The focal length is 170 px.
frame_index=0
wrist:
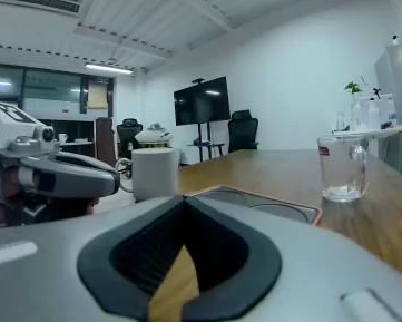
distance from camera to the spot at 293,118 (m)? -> 2.30 m
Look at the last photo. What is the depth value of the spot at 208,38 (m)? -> 2.88 m
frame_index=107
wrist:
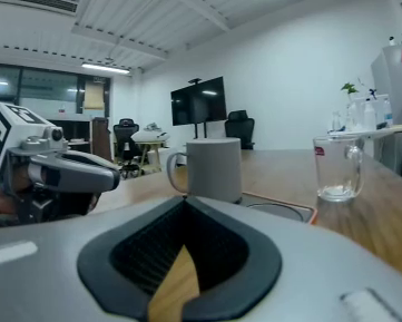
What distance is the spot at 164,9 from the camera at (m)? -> 2.00 m
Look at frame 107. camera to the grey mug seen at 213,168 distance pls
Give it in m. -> 0.24 m
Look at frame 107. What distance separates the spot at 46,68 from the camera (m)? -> 2.83 m
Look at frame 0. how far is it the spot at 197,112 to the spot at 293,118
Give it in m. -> 1.61 m
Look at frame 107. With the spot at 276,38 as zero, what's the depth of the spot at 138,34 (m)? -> 0.52 m
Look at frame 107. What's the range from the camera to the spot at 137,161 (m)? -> 3.37 m
